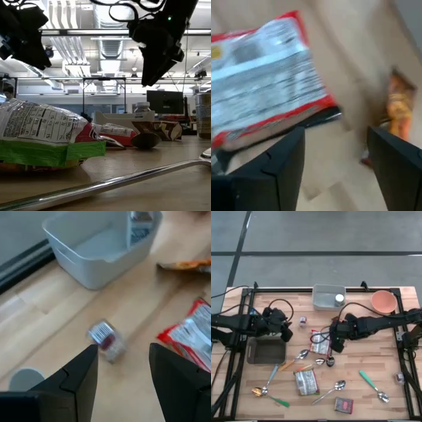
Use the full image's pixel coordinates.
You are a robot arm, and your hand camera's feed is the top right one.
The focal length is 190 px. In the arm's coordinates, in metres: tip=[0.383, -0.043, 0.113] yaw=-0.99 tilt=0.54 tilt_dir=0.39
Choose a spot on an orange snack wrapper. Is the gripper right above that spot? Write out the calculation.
Orange snack wrapper: at (400, 108)
Where the gripper would land: (318, 137)
Offset right in the picture ≈ 0.091 m
Offset up in the picture ≈ 0.033 m
Picture right, in the arm's axes = (cos(yaw), sin(yaw)) = (cos(-0.99), sin(-0.99)) = (0.549, -0.836)
Picture up, in the arm's axes = (-sin(yaw), cos(yaw)) = (0.836, 0.549)
Move = offset right × picture right + offset up × picture up = 0.091 × (0.549, -0.836) + 0.033 × (0.836, 0.549) = (0.078, -0.058) m
Target = tip + move = (0.383, -0.043) + (0.078, -0.058) = (0.461, -0.101) m
Length of the move = √(0.078² + (-0.058)²) = 0.097 m
Lined up (within 0.02 m)? 0.097 ≥ 0.02, so no
